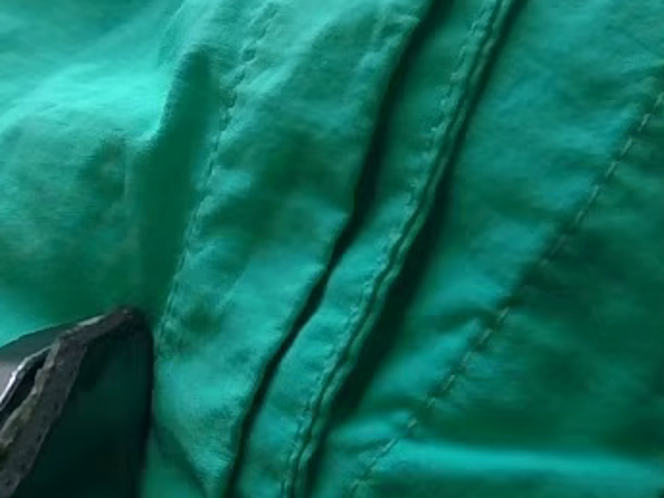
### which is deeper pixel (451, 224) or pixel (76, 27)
Pixel (76, 27)

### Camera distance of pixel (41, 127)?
106 mm

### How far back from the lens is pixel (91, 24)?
143 mm

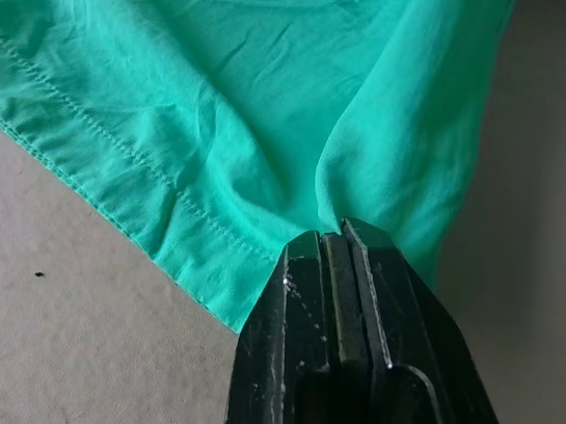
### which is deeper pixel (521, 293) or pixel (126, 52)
Pixel (126, 52)

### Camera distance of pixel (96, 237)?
140 mm

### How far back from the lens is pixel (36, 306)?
131 mm

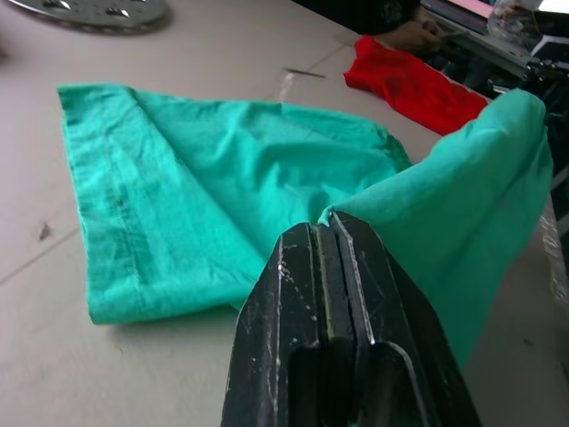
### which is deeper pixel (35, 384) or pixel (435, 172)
Pixel (35, 384)

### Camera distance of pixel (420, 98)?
558 mm

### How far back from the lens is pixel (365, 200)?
117 mm

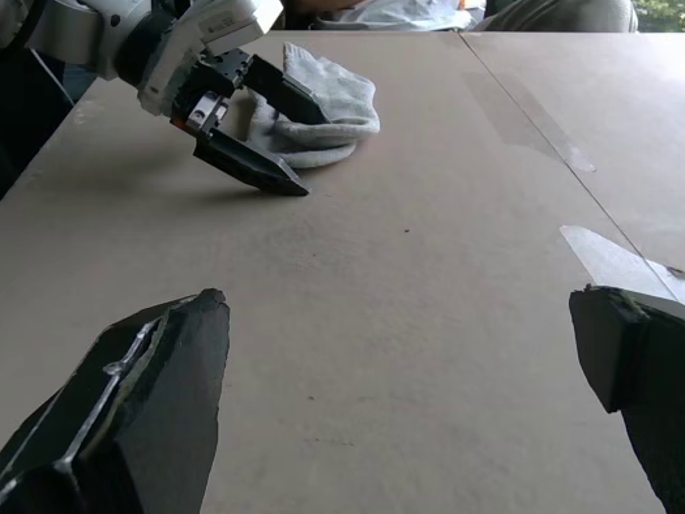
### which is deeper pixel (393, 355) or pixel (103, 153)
Pixel (103, 153)

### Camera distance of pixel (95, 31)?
308 mm

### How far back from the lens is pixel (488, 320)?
249 mm

